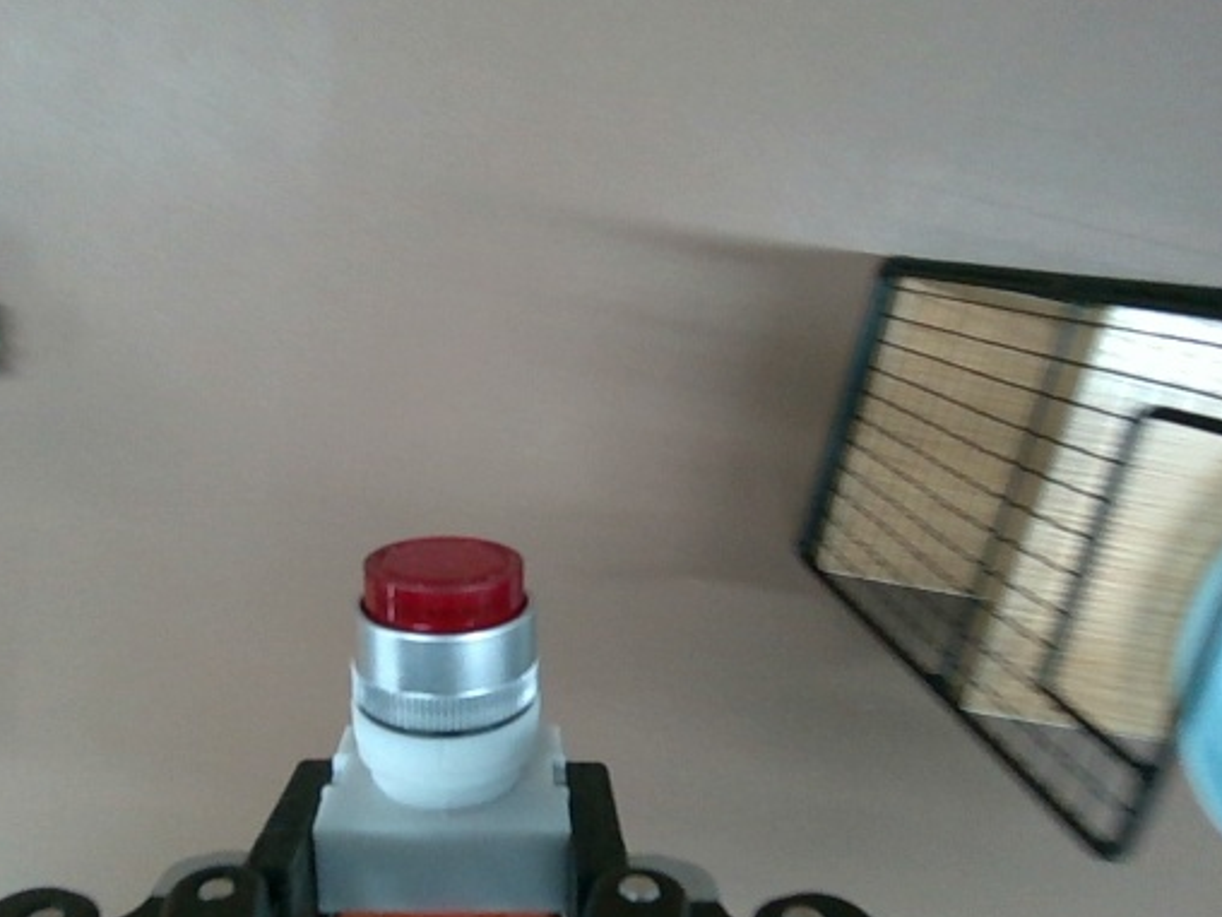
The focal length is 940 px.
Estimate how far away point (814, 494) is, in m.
0.484
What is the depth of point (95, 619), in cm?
49.0
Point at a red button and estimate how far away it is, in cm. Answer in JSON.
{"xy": [439, 581], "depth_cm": 12.9}
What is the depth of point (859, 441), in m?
0.463
